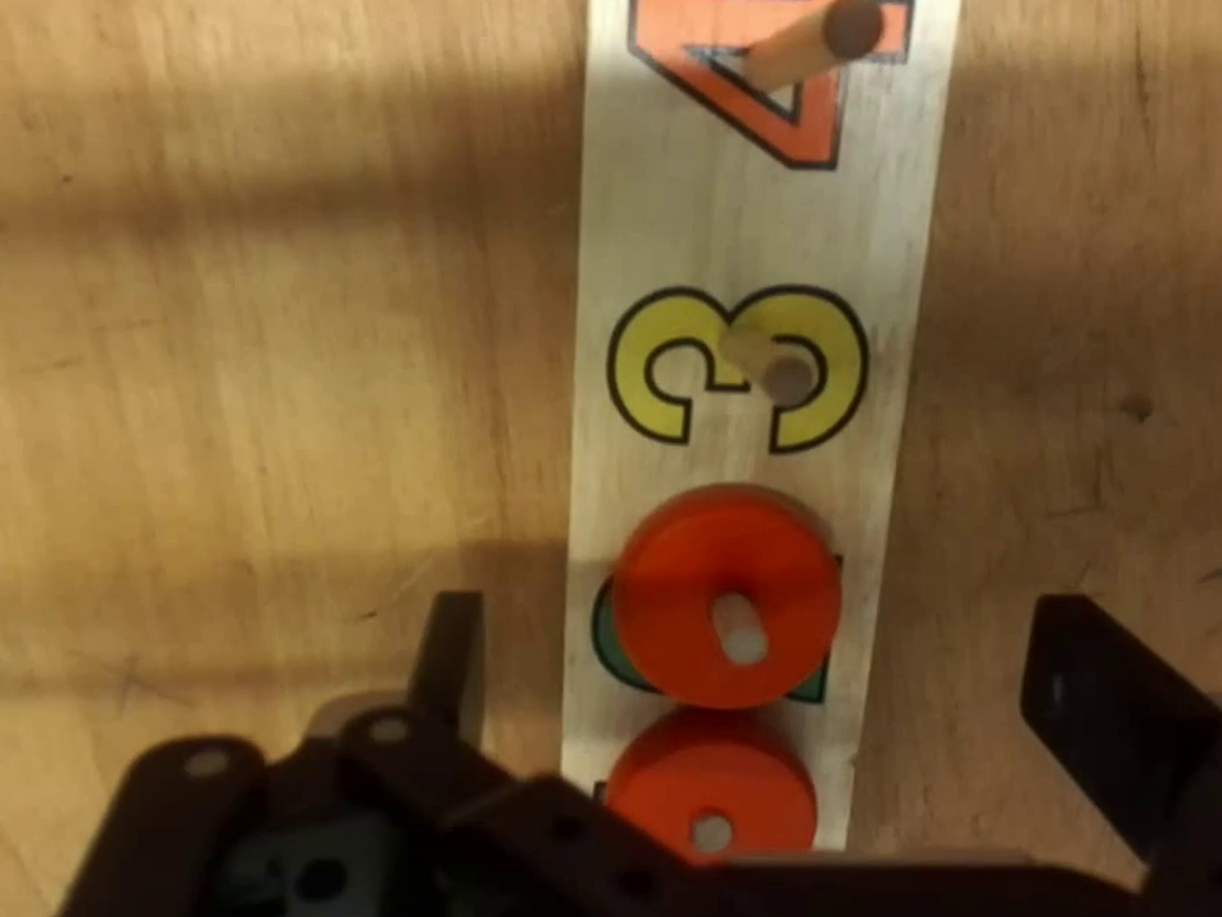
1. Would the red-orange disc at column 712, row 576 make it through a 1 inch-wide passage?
no
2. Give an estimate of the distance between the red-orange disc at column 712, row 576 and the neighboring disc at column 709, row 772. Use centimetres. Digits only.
3.5
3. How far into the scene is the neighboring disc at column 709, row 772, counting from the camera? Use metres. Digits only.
0.175
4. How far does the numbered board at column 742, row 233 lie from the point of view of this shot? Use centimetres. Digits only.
16.6
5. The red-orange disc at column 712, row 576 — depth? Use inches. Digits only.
6.6
